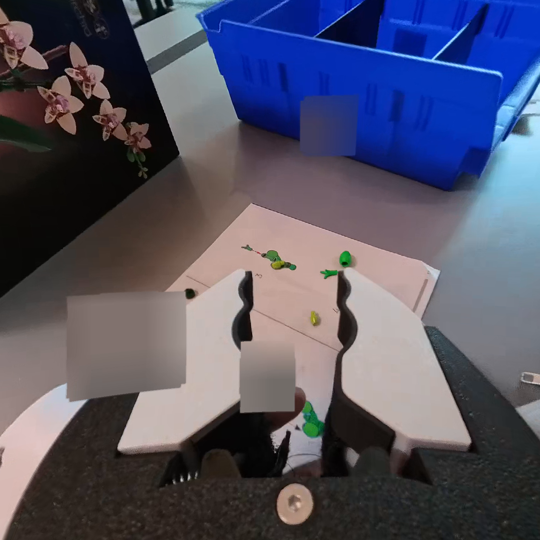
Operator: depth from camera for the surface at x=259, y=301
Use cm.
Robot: 22.5 cm
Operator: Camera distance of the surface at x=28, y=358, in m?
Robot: 0.219 m
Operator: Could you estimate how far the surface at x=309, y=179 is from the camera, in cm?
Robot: 30.9 cm
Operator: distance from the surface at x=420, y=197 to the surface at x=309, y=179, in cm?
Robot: 10.6 cm
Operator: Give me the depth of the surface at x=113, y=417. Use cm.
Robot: 6.9 cm
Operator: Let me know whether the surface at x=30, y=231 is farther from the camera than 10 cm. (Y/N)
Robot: Y
